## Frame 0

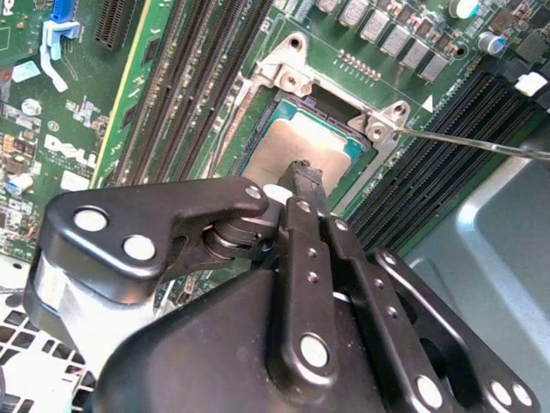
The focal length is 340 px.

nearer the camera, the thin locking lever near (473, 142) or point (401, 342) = point (401, 342)
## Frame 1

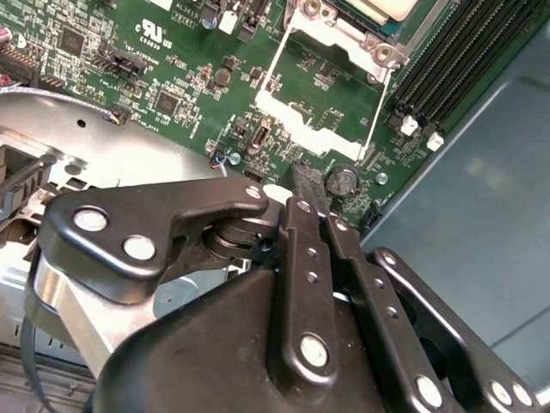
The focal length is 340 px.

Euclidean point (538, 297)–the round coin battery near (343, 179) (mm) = 124
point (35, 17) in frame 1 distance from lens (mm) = 180
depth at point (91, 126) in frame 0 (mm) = 162
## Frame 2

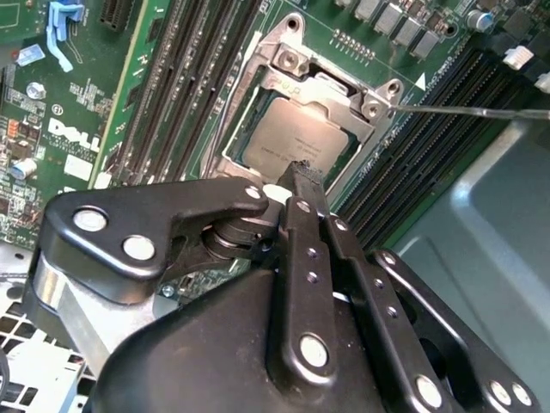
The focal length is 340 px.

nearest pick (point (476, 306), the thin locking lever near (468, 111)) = thin locking lever near (468, 111)
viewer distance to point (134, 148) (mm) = 171
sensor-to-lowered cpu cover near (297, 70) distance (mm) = 154
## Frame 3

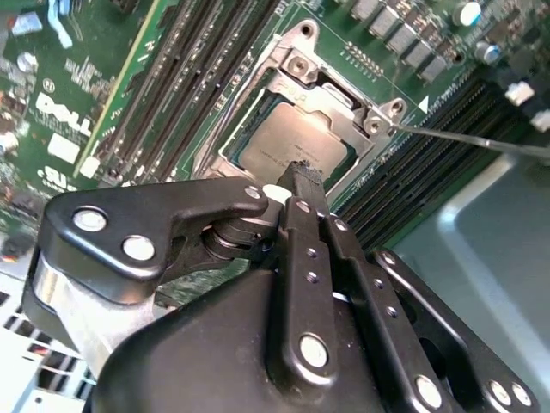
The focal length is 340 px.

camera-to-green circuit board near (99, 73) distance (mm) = 153
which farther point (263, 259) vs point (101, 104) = point (101, 104)
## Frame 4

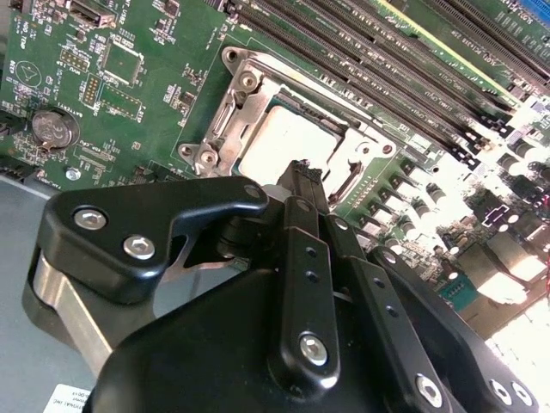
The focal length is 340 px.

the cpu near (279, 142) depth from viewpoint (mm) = 175
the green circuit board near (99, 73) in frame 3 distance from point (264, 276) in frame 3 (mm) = 129
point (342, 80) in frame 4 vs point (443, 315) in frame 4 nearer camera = point (443, 315) in frame 4
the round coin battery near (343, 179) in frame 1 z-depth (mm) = 228
